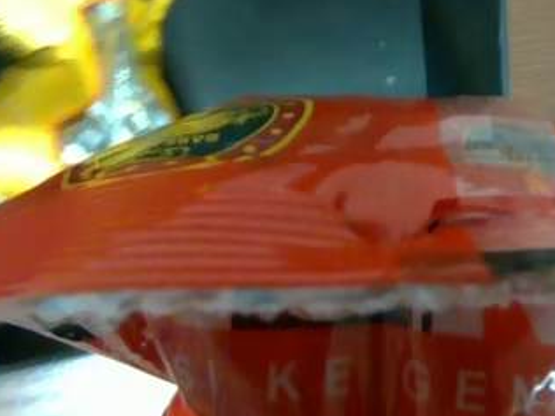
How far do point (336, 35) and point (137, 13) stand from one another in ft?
0.313

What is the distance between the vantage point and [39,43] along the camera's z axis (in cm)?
19.6

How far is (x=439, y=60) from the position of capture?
254 millimetres

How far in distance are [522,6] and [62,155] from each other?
226mm

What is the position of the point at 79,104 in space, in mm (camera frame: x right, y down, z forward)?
(-64, -35, 202)

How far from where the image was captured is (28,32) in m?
0.193

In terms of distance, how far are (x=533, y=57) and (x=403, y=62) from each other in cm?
7.6

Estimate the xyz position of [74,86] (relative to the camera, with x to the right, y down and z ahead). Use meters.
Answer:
(-0.066, -0.041, 0.202)

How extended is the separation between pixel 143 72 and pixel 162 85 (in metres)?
0.017

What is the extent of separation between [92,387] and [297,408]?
0.262m

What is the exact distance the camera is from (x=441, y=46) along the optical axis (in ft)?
0.818

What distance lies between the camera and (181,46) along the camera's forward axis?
0.253 meters

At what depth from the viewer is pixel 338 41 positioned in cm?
26.4

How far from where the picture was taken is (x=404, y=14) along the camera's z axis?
0.869ft

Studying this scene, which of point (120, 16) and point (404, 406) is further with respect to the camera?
point (120, 16)

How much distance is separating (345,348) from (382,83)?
230 mm

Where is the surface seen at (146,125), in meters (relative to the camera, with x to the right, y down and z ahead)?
(-0.046, -0.030, 0.217)

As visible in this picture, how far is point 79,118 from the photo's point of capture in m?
0.202

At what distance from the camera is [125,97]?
0.210 m
